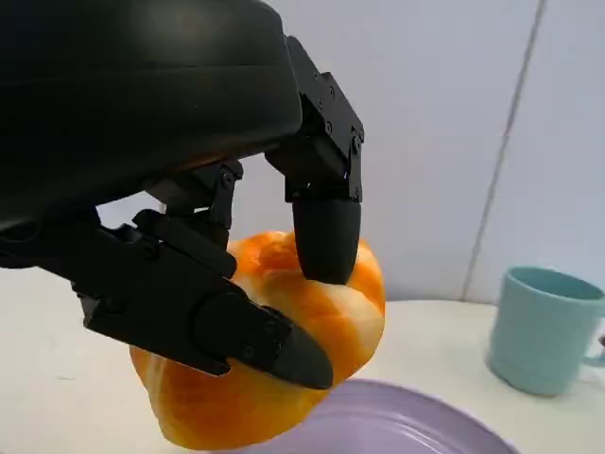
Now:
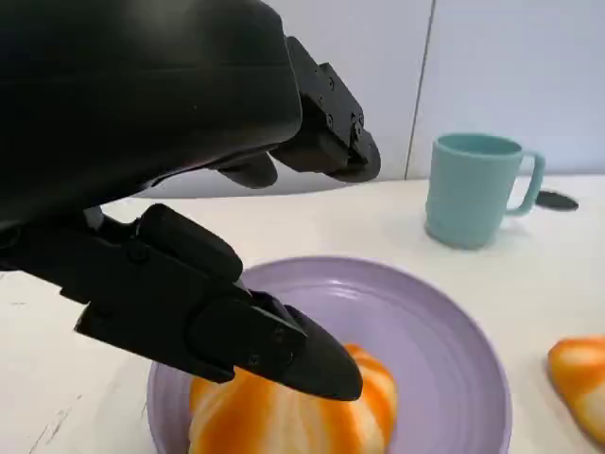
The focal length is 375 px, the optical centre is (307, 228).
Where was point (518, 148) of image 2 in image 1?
[600, 295]
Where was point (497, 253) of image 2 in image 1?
[575, 408]
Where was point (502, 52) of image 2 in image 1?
[573, 191]
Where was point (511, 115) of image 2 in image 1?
[582, 252]
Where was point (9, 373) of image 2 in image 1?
out of view
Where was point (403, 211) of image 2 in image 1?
[462, 338]
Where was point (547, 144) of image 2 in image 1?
out of view
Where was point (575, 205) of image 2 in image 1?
out of view
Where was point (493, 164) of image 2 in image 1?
[572, 307]
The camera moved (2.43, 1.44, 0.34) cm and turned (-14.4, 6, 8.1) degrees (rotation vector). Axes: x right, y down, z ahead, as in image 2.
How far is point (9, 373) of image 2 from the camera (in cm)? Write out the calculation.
Match in image 1: out of view, so can't triangulate
Estimated depth ≈ 24.3 cm
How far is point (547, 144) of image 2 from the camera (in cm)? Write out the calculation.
Match in image 1: out of view, so can't triangulate
Estimated depth ≈ 55.4 cm
